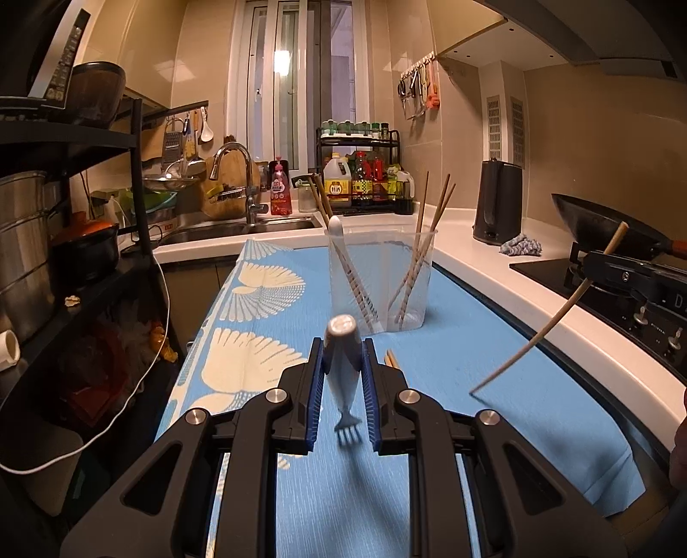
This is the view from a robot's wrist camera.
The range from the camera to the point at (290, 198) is 1.208 m.
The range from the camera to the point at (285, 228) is 1.173 m.
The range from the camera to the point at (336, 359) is 0.107 m.
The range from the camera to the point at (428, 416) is 0.066 m.
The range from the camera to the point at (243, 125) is 1.193 m.
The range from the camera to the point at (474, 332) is 0.379 m.
